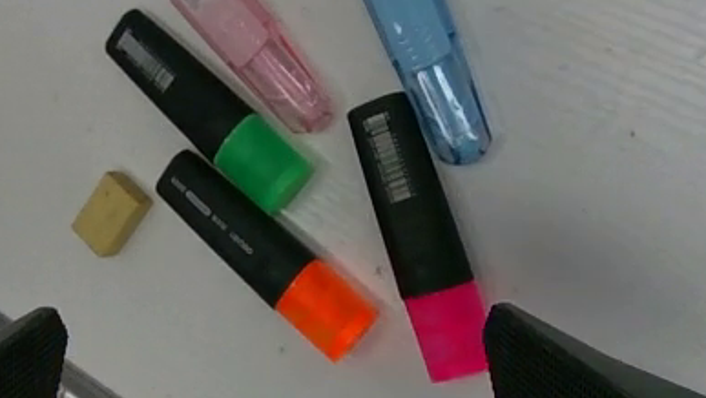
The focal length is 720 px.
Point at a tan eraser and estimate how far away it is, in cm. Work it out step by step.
Pixel: (112, 214)
Opposite edges: (88, 244), (134, 181)
Size in the image = sqrt((134 - 88)^2 + (244 - 181)^2) = 78 px
Physical size ≈ 3.5 cm
Depth = focal length * physical size / size in the image = 720 * 3.5 / 78 = 32.3 cm
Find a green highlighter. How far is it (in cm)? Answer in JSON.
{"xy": [208, 108], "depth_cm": 28.3}
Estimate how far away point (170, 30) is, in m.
0.30
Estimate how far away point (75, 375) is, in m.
0.34
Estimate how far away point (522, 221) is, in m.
0.26
